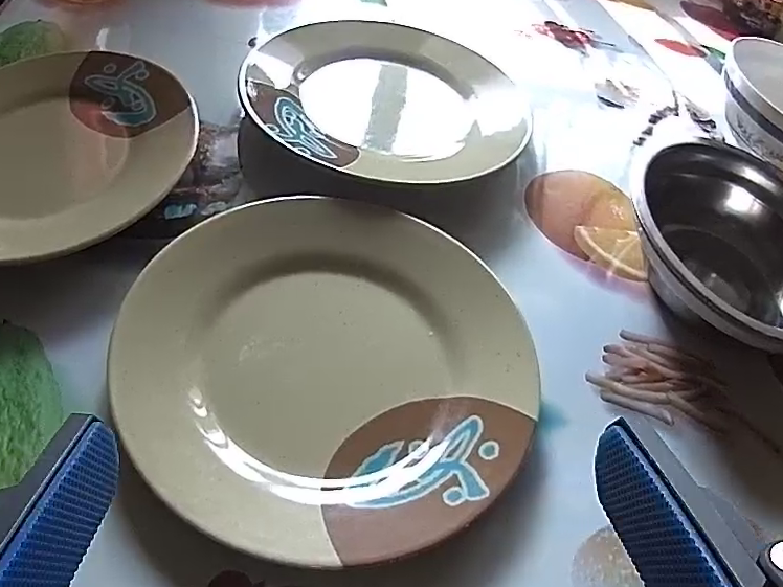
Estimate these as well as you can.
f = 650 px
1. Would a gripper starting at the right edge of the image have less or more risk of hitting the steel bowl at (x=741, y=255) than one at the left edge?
more
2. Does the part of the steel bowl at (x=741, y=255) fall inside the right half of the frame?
yes
